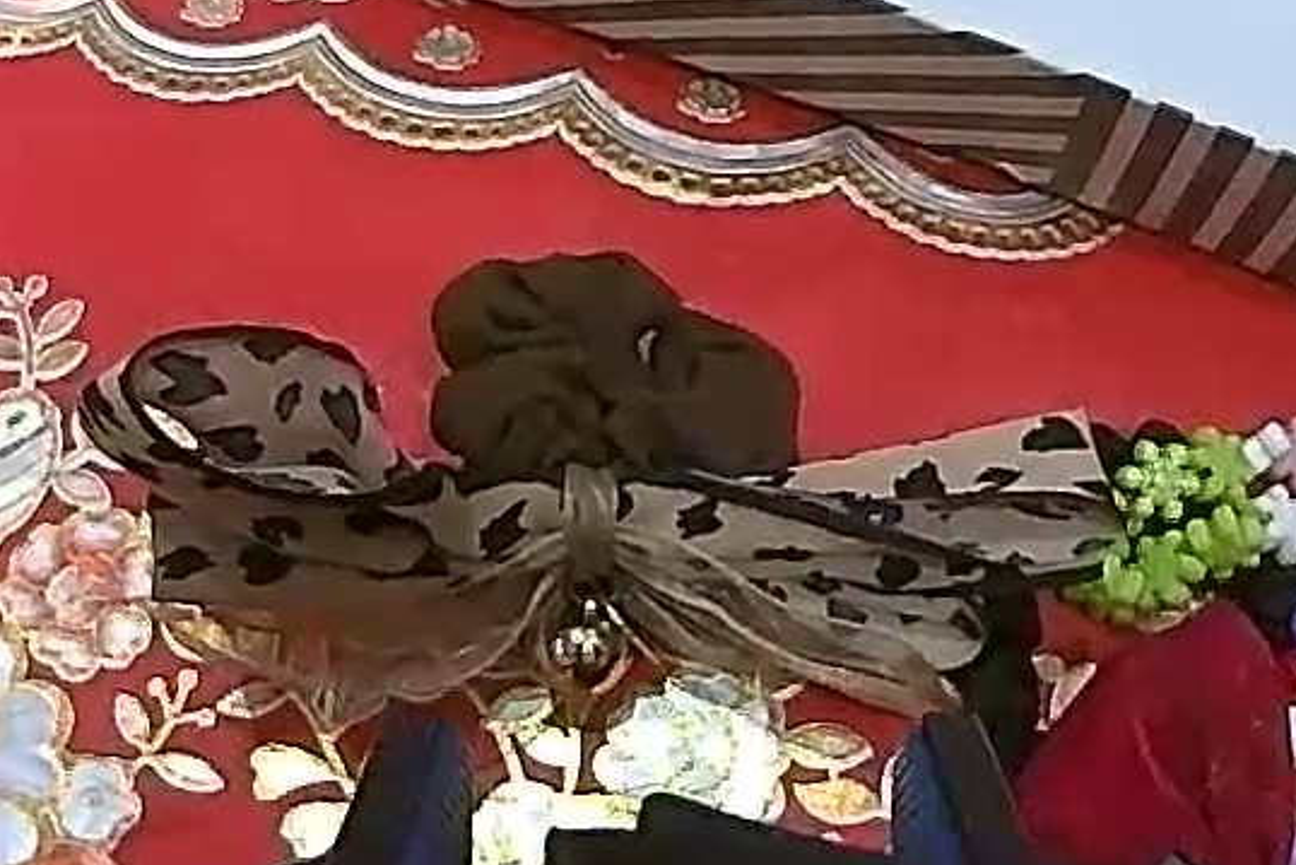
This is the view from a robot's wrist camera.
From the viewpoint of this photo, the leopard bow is 18.2 cm away.
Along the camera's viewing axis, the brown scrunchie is 21.0 cm out.
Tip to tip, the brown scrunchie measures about 5.1 cm.
